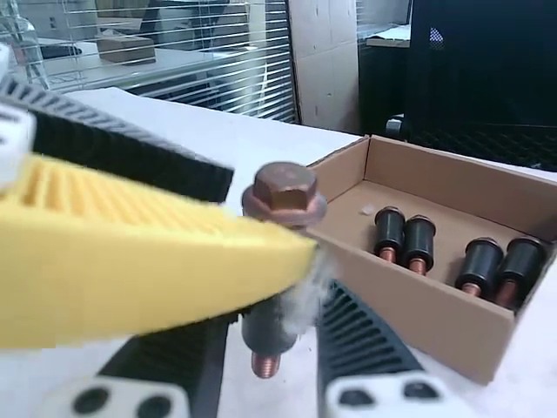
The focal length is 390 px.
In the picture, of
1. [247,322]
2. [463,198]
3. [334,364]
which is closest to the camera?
[334,364]

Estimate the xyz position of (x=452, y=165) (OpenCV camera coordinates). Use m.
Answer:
(0.132, -0.035, 0.314)

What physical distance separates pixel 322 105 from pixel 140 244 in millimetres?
1517

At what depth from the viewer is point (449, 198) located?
0.327 meters

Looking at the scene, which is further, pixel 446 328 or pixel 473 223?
pixel 473 223

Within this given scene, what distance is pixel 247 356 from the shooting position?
0.203 metres

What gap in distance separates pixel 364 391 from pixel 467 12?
721mm

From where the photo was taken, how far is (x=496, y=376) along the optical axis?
19.2 centimetres

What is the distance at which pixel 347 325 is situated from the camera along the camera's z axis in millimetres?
99

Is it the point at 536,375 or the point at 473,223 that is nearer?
the point at 536,375

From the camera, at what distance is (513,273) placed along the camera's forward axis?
0.225 metres

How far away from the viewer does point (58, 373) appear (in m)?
0.199

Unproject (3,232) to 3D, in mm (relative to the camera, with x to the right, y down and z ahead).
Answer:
(-36, 3, 50)

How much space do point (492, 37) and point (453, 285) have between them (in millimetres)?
550

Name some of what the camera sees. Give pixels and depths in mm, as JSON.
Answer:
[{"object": "dark sleeve", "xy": [265, 324], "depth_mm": 118}]

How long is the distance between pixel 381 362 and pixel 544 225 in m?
0.262

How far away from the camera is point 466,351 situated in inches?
7.27

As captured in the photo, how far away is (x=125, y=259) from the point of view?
2.38 inches
